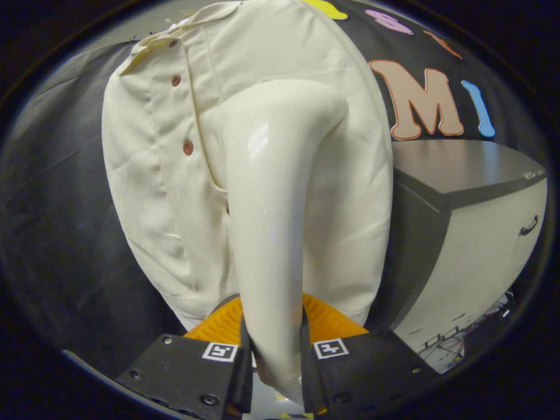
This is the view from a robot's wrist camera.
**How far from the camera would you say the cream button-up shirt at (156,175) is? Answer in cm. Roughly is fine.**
About 18 cm.

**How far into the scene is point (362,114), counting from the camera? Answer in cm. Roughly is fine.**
About 12 cm.

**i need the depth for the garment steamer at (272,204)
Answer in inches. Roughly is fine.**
About 3 in.

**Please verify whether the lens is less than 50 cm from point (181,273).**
Yes.

